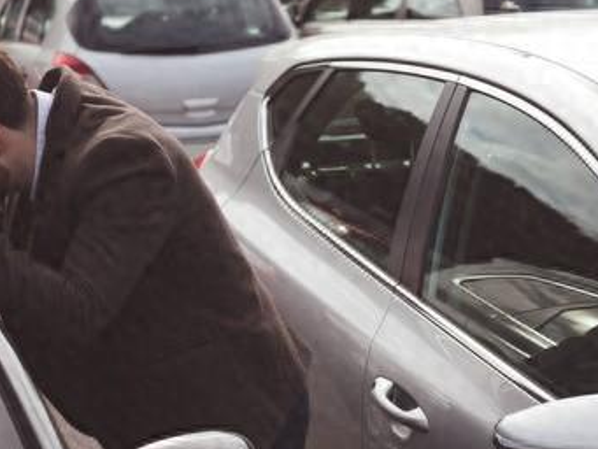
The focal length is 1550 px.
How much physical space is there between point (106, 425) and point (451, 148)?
0.92 meters

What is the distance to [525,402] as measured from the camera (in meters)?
2.74

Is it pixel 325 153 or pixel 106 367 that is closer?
pixel 106 367

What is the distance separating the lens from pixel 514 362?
2.88 m

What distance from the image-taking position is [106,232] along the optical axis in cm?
282

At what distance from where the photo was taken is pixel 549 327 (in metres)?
2.90

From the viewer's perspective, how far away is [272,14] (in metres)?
9.99

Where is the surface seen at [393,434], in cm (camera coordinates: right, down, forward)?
(19, 42, 306)

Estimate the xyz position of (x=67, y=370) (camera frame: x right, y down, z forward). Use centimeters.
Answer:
(-45, 29, 304)

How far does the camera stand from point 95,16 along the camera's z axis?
955 cm

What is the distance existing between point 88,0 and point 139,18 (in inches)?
13.5

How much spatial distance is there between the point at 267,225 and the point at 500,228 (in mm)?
960

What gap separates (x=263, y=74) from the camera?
4389 millimetres

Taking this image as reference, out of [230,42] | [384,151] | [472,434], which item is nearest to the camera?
[472,434]

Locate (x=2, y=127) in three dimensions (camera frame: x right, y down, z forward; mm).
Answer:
(-560, -184, 2935)

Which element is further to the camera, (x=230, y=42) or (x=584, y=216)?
(x=230, y=42)

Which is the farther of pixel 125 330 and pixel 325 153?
pixel 325 153

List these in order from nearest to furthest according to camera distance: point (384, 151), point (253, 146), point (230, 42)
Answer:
point (384, 151) < point (253, 146) < point (230, 42)

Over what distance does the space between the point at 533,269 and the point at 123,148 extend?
0.84 metres

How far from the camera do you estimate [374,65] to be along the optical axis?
3759mm

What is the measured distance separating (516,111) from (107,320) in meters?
0.91

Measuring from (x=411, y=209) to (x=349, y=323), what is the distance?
11.0 inches

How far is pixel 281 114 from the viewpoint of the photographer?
4168 millimetres
